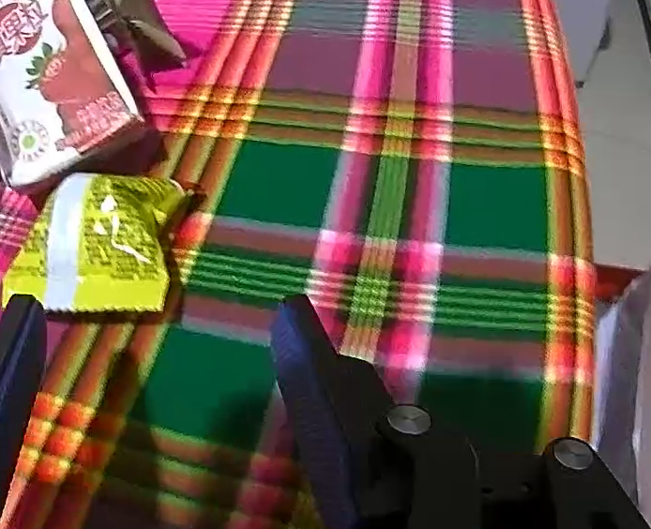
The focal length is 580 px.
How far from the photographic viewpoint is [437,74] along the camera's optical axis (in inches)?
8.84

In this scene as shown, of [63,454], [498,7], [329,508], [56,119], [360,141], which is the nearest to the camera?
[329,508]

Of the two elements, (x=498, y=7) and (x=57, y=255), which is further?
(x=498, y=7)

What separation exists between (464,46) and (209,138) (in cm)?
11.8

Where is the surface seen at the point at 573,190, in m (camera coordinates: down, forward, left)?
(-0.022, 0.194, -0.091)

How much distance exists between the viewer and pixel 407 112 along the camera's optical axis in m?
0.214

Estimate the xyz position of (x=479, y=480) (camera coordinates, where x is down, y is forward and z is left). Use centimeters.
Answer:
(3.1, 7.7, -2.4)

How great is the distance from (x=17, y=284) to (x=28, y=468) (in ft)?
0.187

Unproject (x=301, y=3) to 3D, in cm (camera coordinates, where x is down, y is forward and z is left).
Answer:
(-12.1, 25.3, 0.7)

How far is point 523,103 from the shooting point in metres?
0.215

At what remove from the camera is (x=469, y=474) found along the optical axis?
0.257 ft

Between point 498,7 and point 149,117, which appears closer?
point 149,117

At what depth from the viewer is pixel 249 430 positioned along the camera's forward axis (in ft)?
0.506

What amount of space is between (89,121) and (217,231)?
5.6cm

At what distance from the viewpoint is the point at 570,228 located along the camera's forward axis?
0.186 meters

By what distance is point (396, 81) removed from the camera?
0.223 m

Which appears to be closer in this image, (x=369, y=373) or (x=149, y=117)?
(x=369, y=373)

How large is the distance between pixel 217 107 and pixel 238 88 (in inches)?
0.52

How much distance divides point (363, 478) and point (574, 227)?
0.454 feet

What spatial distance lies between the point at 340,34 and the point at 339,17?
13 millimetres

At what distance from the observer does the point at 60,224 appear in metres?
0.156

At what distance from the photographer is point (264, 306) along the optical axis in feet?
0.571

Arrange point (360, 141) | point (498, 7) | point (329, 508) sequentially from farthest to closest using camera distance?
point (498, 7), point (360, 141), point (329, 508)
